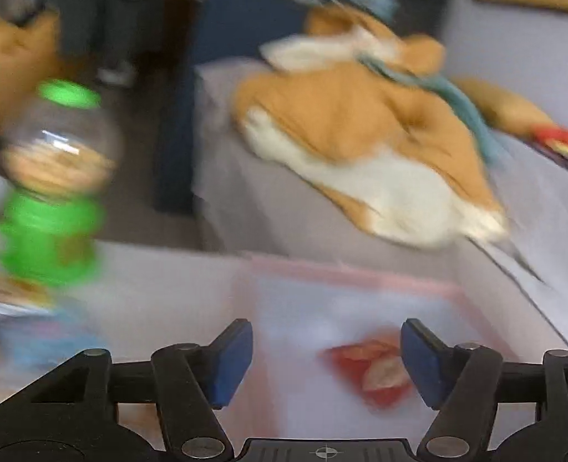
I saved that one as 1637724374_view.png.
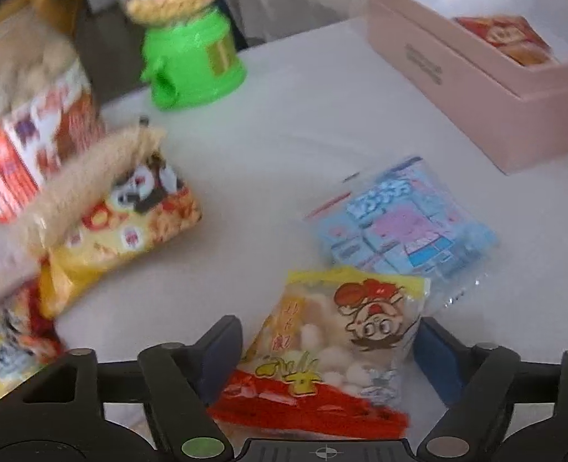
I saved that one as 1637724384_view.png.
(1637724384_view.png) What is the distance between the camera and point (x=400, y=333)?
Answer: 12.9 centimetres
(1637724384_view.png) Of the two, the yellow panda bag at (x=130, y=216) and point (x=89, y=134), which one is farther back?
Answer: point (x=89, y=134)
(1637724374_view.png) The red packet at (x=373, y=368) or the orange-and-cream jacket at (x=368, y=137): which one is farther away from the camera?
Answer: the orange-and-cream jacket
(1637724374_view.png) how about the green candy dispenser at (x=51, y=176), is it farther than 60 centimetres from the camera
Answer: no
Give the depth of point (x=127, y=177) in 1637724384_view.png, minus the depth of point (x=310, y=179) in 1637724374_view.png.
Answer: -72.5 centimetres
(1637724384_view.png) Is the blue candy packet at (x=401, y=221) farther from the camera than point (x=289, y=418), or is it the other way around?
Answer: the blue candy packet at (x=401, y=221)
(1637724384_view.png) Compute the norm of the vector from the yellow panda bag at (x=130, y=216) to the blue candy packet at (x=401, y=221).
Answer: 13.1 centimetres
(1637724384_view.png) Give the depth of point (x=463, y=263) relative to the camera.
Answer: 16.4 centimetres
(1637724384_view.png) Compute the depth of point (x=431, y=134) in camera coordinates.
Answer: 24.3 centimetres
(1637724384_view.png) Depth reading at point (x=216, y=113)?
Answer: 30.4 centimetres
